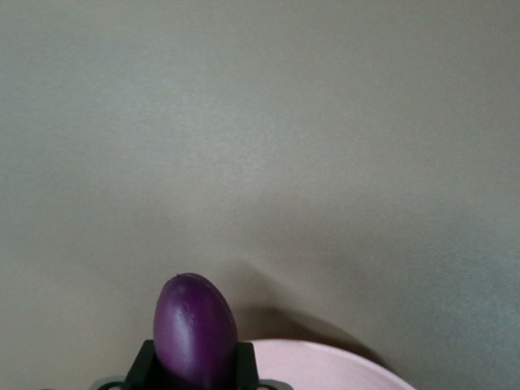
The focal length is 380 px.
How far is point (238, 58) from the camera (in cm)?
20.9
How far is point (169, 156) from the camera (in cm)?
22.1
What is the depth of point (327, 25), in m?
0.20
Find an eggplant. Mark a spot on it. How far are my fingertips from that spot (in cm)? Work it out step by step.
Where the fingertips would meet: pixel (197, 377), depth: about 16.4 cm
Eggplant: pixel (195, 330), depth: about 13.4 cm
Ahead = object depth - fingertip depth = 13.4 - 16.4 = -3.0 cm
Right of the fingertips: about 0.1 cm
Down from the fingertips: about -2.8 cm
Distance = sqrt(ahead^2 + right^2 + down^2) = sqrt((-3.0)^2 + 0.1^2 + (-2.8)^2) = 4.1 cm
